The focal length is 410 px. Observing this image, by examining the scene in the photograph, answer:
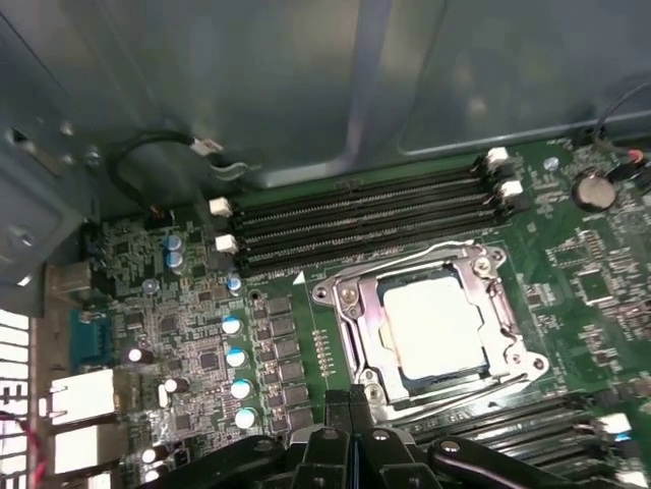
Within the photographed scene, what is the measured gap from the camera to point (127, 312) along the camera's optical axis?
0.638 ft

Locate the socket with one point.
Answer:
(431, 380)

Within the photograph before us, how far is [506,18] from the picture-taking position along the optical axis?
147mm

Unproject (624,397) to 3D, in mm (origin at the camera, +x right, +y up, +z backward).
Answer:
(141, -70, -187)

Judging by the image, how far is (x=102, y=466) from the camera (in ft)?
0.517

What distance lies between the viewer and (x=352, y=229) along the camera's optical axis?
0.211 meters

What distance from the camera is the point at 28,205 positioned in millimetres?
133

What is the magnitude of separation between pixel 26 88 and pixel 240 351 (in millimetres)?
125

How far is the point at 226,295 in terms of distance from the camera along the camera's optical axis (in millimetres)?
196

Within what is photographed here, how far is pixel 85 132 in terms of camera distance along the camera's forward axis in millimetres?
153

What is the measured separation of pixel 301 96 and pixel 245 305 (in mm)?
100

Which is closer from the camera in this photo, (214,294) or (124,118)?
(124,118)

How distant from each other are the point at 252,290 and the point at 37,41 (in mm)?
126

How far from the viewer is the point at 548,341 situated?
0.642 feet

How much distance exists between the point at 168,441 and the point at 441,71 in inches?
7.74

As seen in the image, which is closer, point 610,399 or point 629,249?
point 610,399

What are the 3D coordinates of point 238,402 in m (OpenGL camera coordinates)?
(-0.038, -0.069, -0.181)
